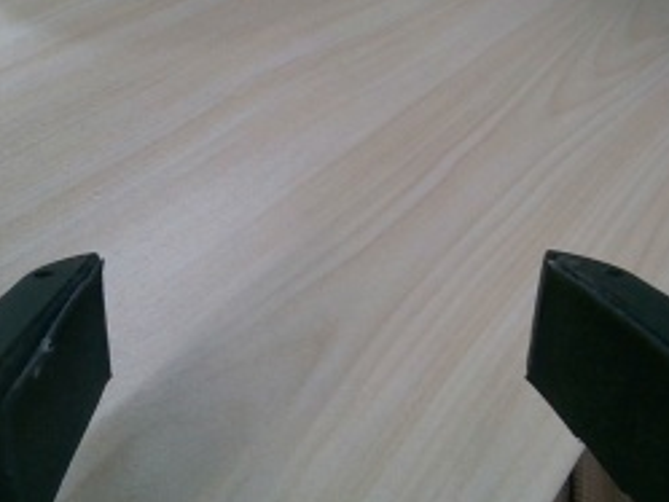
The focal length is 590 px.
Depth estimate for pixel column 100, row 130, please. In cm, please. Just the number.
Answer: 16.4
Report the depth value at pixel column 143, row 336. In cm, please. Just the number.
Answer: 13.9
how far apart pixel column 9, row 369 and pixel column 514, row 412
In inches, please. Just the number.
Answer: 5.4
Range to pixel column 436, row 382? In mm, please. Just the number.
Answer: 161
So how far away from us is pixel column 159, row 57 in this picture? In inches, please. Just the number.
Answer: 7.3
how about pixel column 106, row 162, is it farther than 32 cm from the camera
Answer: no
